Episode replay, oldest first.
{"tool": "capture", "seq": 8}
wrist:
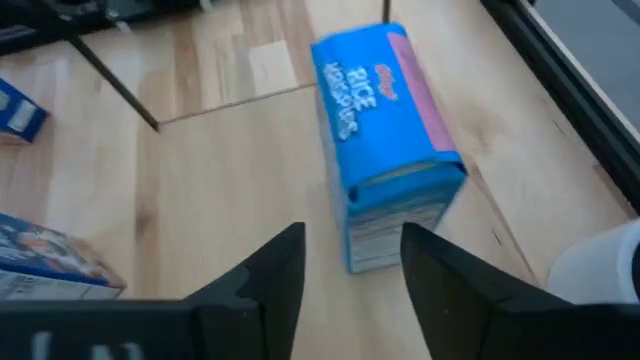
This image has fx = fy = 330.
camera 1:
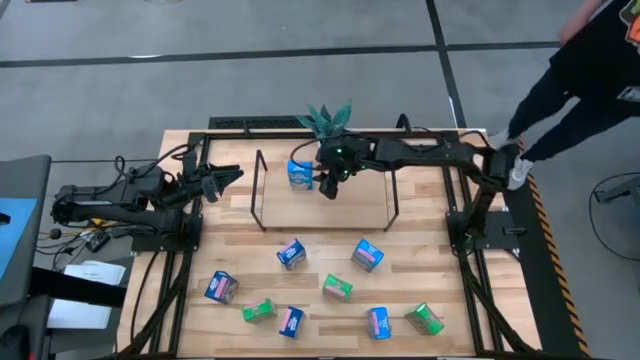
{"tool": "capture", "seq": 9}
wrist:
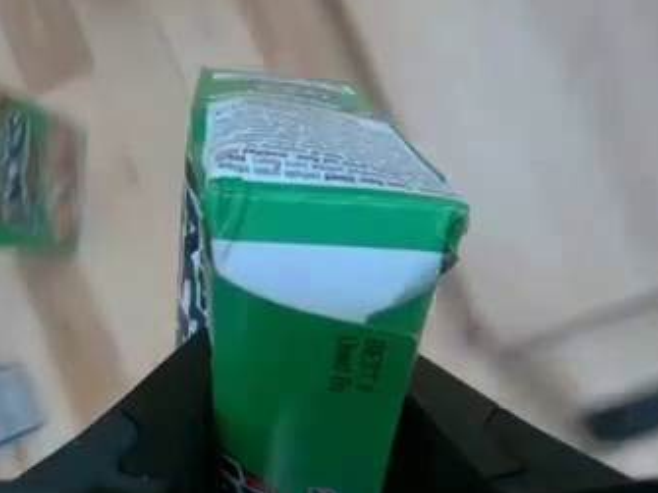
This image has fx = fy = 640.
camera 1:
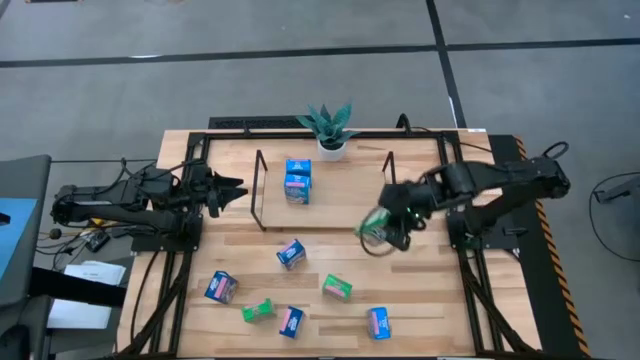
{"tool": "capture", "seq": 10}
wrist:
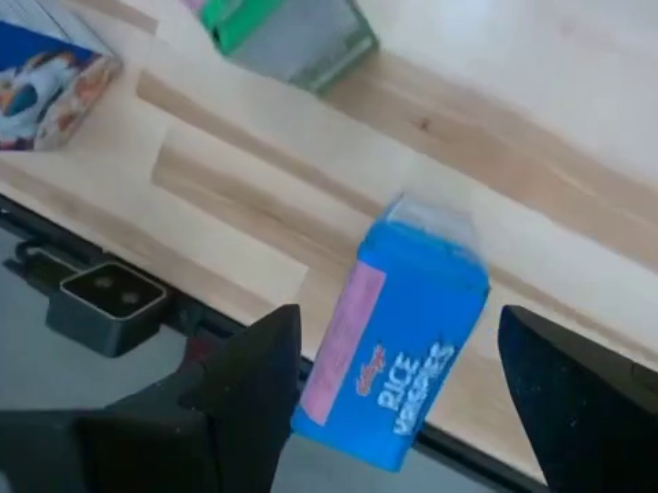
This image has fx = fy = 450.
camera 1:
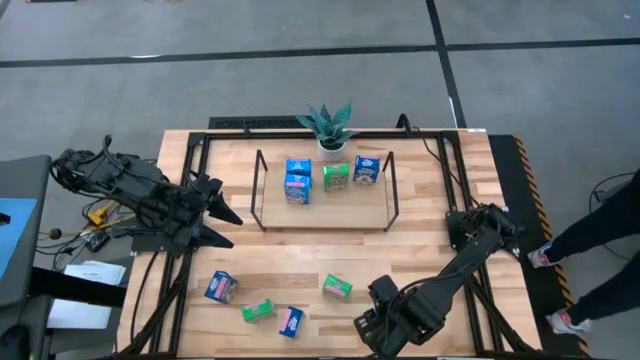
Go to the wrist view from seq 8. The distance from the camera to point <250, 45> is 382 millimeters.
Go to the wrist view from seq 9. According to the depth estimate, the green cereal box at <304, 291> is 72 millimeters from the camera.
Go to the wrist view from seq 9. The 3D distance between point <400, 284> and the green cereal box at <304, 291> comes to 10 millimeters.
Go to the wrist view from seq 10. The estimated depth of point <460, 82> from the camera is 224 millimeters.
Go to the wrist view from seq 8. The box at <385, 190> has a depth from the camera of 104 millimeters.
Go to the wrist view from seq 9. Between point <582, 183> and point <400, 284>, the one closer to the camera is point <400, 284>.
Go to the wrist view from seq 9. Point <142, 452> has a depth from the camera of 61 millimeters.
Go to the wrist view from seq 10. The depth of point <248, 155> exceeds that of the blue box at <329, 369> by 121 millimeters.
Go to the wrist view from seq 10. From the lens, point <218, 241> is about 275 millimeters away.
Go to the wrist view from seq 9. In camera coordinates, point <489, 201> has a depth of 290 millimeters.
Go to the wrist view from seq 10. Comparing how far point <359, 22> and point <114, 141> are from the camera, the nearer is point <359, 22>.
